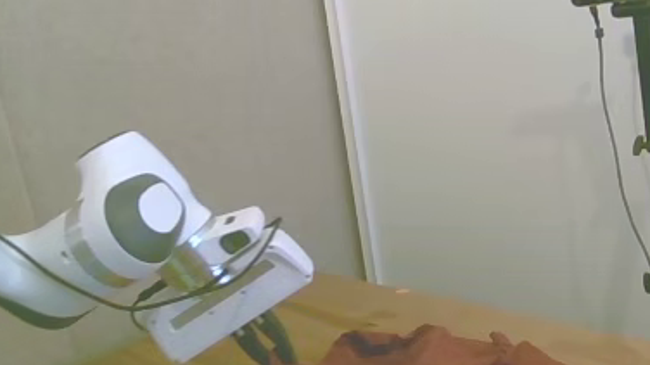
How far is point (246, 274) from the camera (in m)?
0.79
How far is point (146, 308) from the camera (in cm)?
79.9
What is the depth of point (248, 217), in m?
0.78
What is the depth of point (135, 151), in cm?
72.8
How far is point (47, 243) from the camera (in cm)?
65.5
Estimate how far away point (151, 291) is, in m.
0.79
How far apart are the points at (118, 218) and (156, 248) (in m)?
0.05
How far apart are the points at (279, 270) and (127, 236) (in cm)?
19.5
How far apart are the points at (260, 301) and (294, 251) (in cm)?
7.1
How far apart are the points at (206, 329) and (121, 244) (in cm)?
20.0
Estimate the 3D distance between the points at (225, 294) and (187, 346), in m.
0.08
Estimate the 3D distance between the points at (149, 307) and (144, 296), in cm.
1.4
